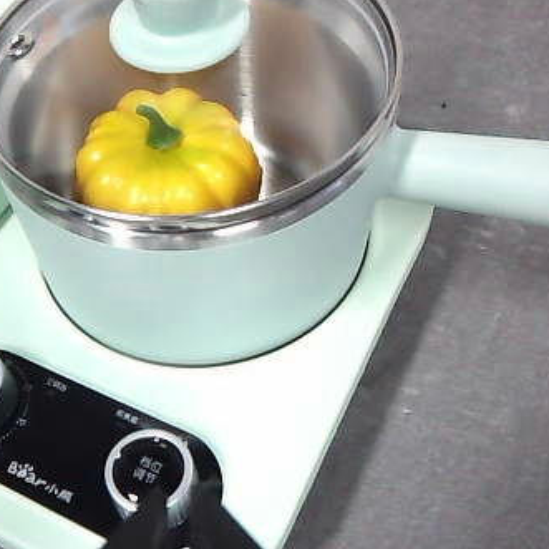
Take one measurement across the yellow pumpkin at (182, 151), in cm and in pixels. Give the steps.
True size ≈ 7.5 cm
Edges: (77, 151), (254, 151)
Size in the image = 254 - 77 = 177 px
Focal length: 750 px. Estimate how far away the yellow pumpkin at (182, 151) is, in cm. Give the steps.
Distance from the camera = focal length · true size / size in the image = 750 · 7.5 / 177 = 31.8 cm
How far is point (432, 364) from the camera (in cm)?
36.3
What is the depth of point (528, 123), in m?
0.437
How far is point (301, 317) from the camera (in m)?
0.302
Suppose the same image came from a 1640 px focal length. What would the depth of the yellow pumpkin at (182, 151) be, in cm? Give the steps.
Distance from the camera = focal length · true size / size in the image = 1640 · 7.5 / 177 = 69.5 cm
